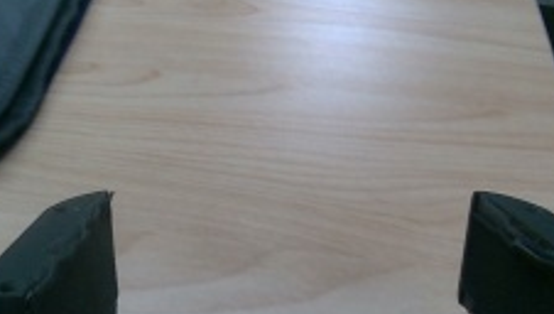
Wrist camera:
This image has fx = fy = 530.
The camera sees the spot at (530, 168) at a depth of 259 mm.
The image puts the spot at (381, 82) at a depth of 289 mm.
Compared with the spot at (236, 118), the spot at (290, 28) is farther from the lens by 48 mm.
